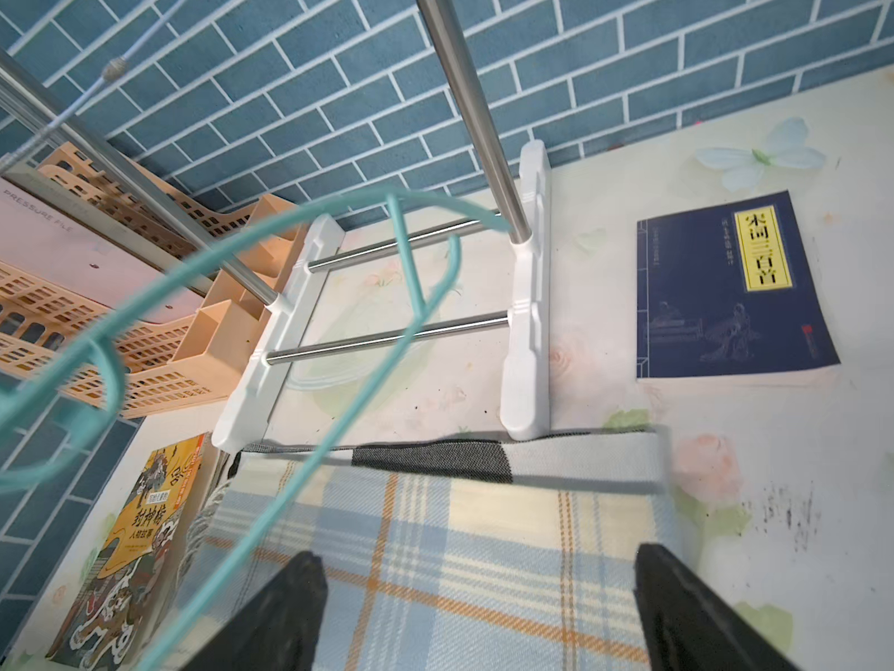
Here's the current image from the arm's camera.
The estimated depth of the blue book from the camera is 13.0 inches.
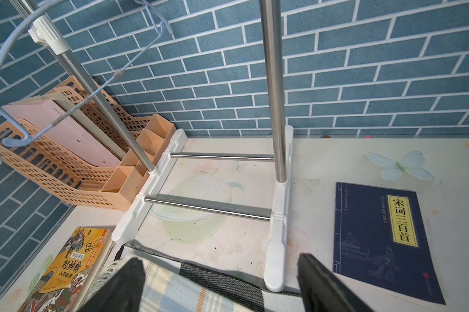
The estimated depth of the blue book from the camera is 12.5 inches.
